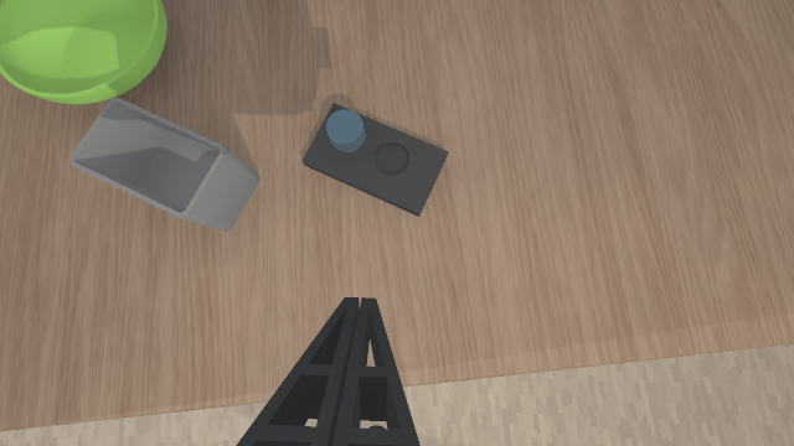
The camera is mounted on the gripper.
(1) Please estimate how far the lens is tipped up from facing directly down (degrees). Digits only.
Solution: 11
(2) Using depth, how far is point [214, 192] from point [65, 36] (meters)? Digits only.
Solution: 0.21
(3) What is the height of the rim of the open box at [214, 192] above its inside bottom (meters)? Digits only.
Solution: 0.05
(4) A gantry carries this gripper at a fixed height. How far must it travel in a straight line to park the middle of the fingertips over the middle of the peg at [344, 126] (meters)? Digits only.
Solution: 0.12
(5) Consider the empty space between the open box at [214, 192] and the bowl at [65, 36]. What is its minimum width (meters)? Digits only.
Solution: 0.03
